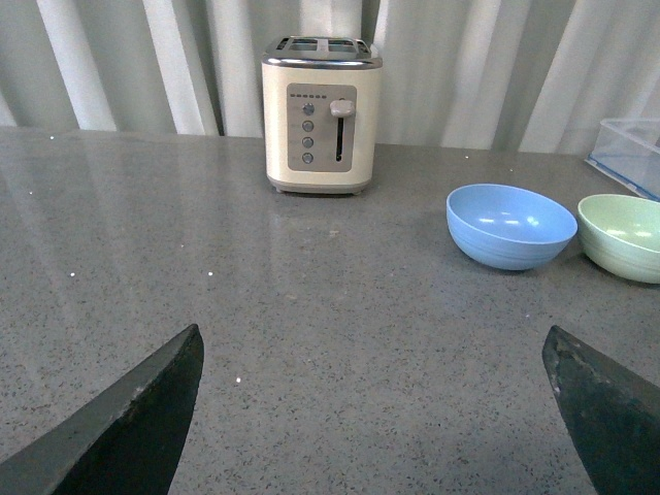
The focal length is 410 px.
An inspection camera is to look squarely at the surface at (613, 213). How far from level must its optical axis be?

around 31 deg

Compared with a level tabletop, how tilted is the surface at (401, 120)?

around 83 deg

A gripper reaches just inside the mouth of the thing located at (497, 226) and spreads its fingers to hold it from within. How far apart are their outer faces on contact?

around 13 cm

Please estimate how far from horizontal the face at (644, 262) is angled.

around 73 deg

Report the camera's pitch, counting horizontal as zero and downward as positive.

around 31 deg

